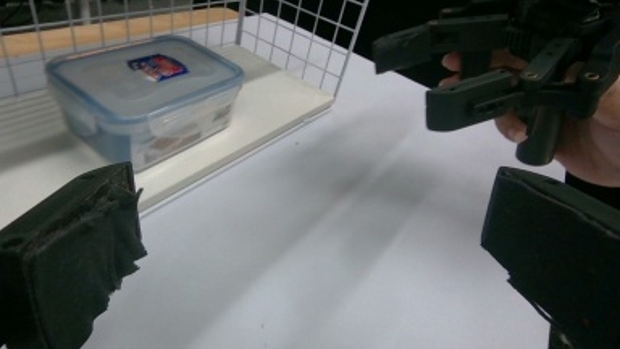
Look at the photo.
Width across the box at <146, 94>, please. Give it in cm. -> 12.5
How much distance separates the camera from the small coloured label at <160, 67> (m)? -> 0.262
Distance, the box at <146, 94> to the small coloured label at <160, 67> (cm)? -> 4.1
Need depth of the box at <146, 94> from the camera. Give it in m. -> 0.231
